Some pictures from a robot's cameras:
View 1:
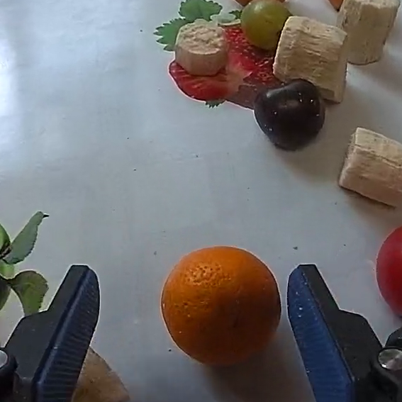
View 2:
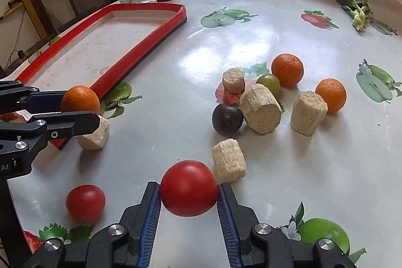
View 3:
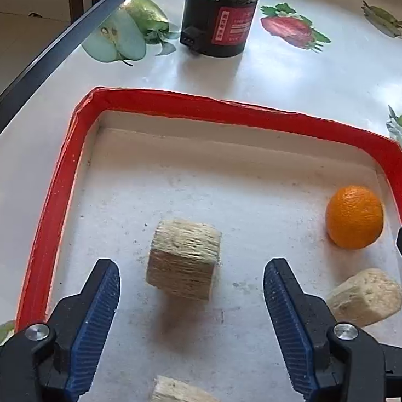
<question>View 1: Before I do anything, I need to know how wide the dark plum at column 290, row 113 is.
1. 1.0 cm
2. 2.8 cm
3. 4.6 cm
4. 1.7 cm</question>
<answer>2</answer>
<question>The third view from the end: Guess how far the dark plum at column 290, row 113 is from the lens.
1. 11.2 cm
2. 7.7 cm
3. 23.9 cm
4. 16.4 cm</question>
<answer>4</answer>
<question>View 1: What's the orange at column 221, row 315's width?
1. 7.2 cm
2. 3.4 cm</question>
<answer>2</answer>
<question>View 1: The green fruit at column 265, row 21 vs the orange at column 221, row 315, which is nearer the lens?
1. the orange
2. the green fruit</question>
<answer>1</answer>
